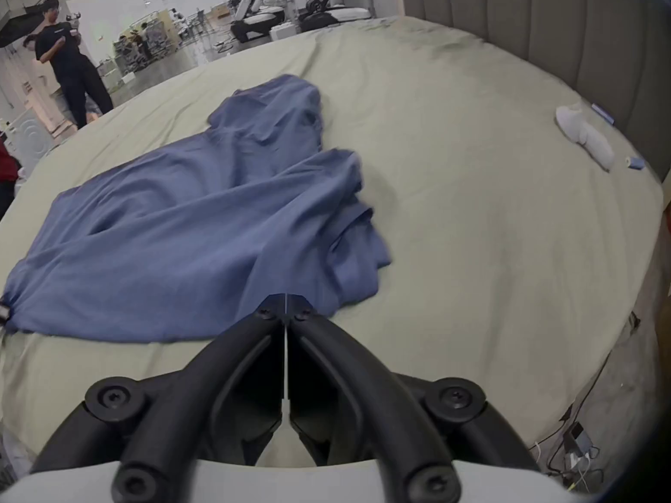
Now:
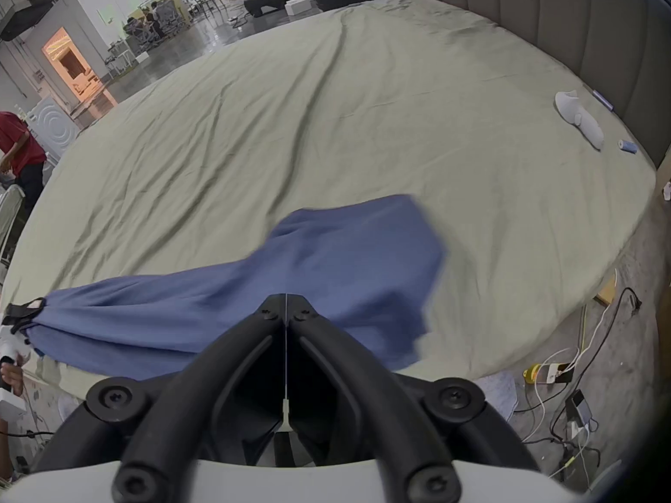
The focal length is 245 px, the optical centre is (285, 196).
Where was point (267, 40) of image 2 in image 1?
[238, 60]
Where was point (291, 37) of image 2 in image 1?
[262, 56]
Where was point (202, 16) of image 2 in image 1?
[191, 40]
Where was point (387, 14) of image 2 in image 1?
[366, 32]
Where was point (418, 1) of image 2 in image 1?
[400, 20]
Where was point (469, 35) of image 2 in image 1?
[454, 50]
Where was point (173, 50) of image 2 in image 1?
[159, 72]
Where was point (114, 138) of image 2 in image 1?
[74, 158]
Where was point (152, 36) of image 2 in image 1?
[140, 57]
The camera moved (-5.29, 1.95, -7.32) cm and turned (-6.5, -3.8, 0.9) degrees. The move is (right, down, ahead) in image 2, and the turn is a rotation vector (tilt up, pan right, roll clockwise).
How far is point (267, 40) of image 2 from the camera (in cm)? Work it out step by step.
Same point in image 1: (238, 60)
Lens distortion: too large to triangulate
Depth ~ 76.3 cm
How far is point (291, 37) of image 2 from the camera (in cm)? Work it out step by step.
Same point in image 1: (262, 56)
Lens distortion: too large to triangulate
Depth ~ 70.5 cm
